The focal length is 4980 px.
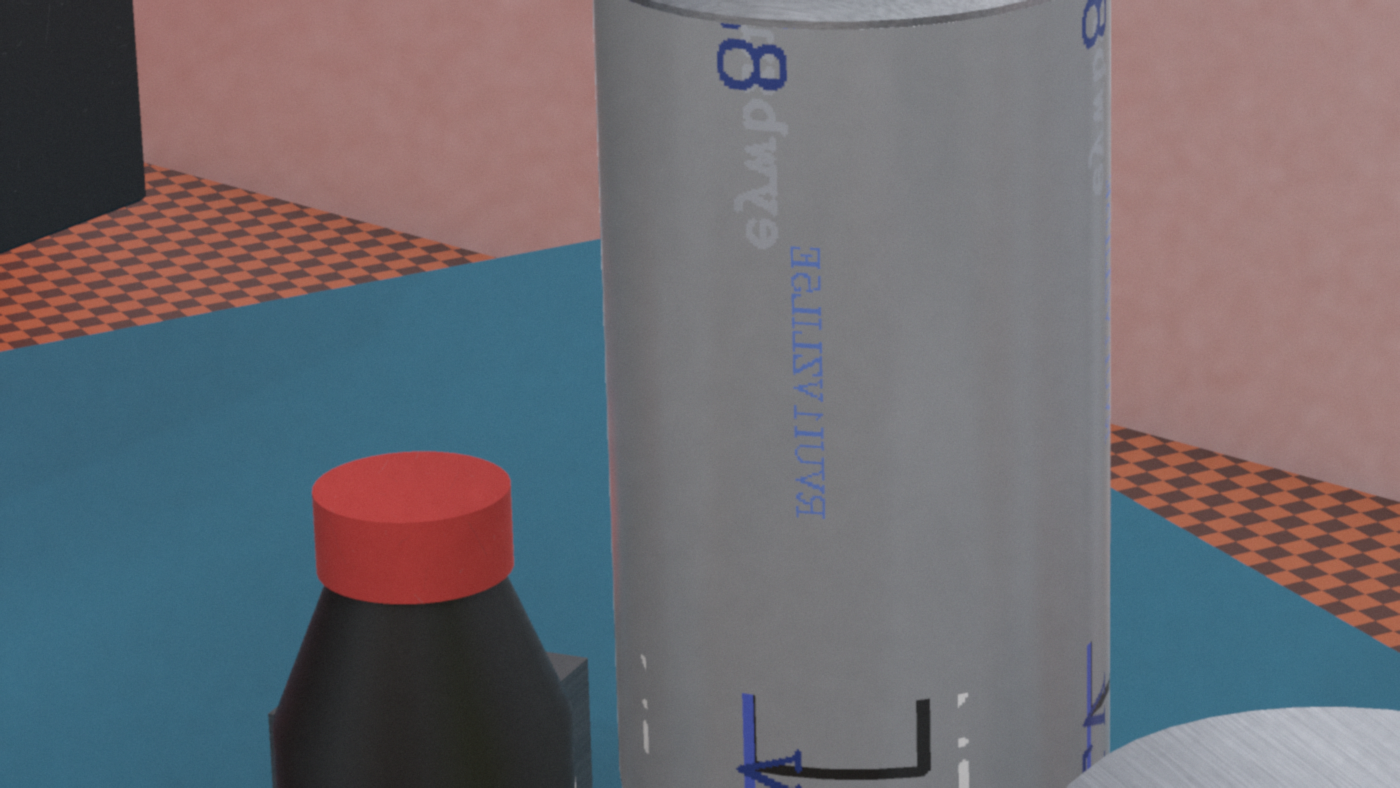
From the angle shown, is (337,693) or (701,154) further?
(337,693)

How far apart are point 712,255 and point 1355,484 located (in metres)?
3.089

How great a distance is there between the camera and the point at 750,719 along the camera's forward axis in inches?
25.12

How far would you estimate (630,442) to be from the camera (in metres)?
0.641

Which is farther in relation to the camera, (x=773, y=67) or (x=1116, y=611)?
(x=1116, y=611)

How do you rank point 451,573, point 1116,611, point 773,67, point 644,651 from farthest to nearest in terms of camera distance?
1. point 1116,611
2. point 451,573
3. point 644,651
4. point 773,67

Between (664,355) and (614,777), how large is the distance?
0.329m

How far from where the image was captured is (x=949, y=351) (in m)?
0.619

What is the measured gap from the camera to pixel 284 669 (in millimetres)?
1002

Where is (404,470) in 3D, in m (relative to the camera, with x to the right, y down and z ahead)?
(-0.045, 0.012, 0.758)

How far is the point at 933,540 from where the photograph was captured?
2.056ft

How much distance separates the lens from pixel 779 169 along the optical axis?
2.003ft

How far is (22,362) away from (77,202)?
0.596ft

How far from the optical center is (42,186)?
996 millimetres

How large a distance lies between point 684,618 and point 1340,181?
3004 mm

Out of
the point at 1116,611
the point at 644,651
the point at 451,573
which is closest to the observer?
the point at 644,651

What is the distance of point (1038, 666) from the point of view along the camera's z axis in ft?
2.101

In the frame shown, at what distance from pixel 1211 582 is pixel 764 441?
42.1 cm

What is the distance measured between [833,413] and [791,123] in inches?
1.49

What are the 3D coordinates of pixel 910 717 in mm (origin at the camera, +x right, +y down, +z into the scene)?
(27, 41, 634)

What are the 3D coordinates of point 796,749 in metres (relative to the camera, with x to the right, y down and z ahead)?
(0.012, 0.045, 0.637)

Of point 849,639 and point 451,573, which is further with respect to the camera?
point 451,573

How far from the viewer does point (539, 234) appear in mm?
4190
